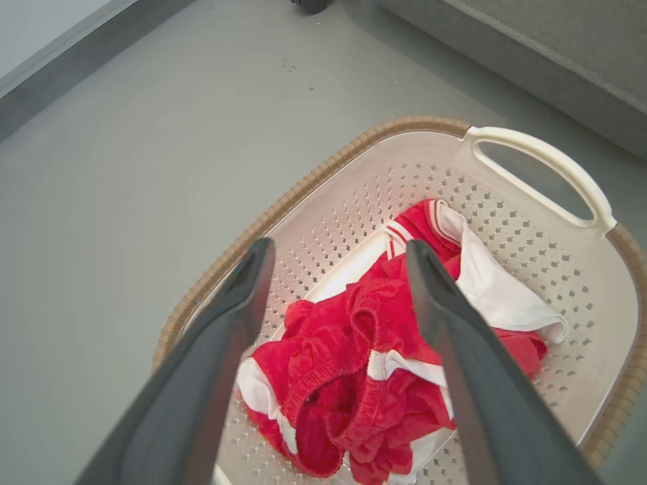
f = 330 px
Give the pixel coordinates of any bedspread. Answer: I can't spot any bedspread.
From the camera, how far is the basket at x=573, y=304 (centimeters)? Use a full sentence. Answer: Relative to the camera, the basket at x=573, y=304 sits at a depth of 25.0 centimeters.
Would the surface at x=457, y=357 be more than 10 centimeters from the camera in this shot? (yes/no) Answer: no
